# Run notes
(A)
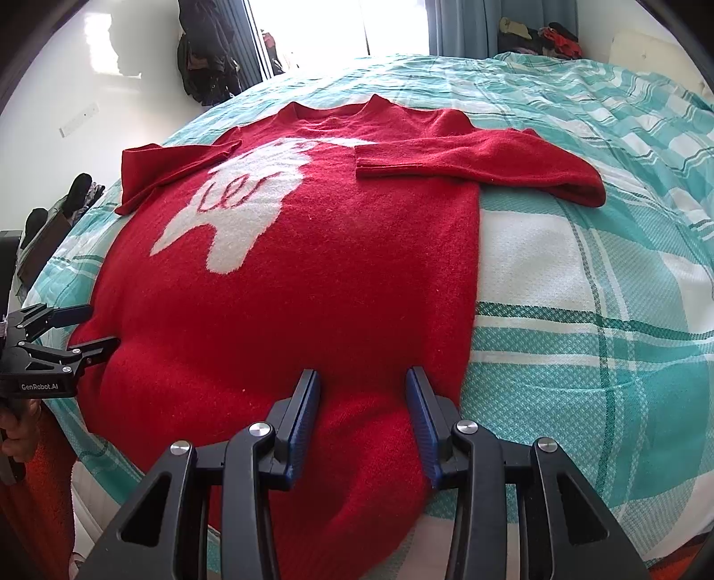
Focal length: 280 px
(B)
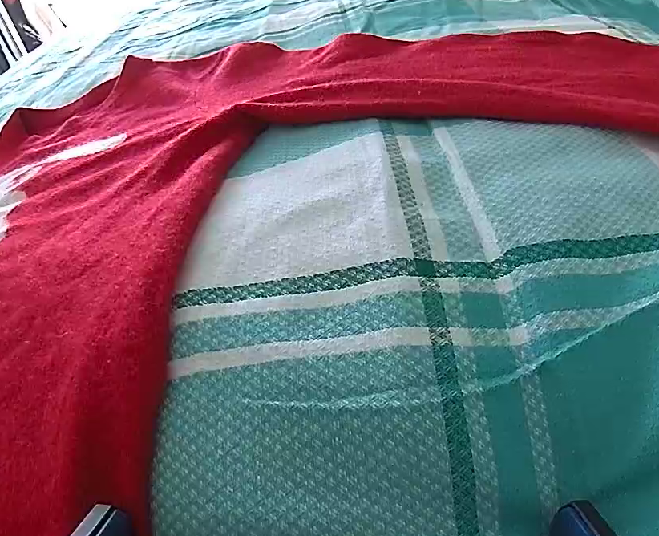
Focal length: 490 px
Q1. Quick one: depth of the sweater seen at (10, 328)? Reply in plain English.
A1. Looks like 15.0 cm.

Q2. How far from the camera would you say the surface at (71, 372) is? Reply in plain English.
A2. About 12.6 cm from the camera.

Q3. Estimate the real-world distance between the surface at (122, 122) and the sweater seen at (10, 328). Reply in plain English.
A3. About 21.1 cm apart.

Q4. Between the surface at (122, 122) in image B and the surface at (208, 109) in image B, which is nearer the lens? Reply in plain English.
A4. Pretty sure it's the surface at (208, 109) in image B.

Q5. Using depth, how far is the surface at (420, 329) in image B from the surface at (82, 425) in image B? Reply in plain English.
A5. It comes to 9.1 cm.

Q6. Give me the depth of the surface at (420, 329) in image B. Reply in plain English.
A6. Around 11.9 cm.

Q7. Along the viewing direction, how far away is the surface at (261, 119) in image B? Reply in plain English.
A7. I'd say 23.1 cm.

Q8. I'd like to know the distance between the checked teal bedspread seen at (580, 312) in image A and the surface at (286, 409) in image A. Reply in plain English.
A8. Just about 13.8 cm.

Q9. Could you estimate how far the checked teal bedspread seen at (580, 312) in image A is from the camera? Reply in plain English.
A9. Approximately 10.4 cm.

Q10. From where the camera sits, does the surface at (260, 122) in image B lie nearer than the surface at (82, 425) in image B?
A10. no

